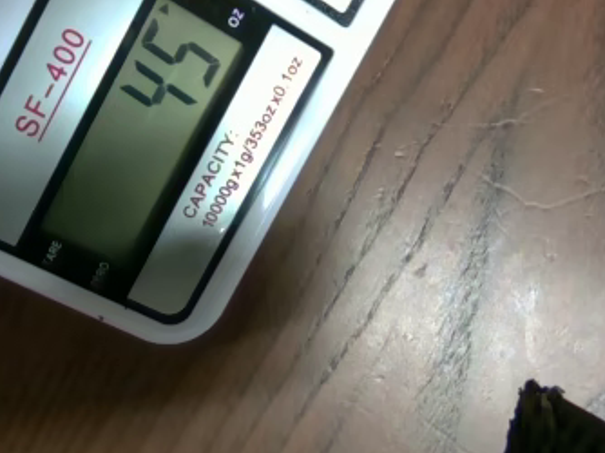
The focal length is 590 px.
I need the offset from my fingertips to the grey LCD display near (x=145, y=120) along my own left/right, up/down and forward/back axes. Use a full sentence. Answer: Relative to the jaws and in their own frame, the grey LCD display near (x=145, y=120) is 0.018m to the left, 0.037m up and 0.046m forward.
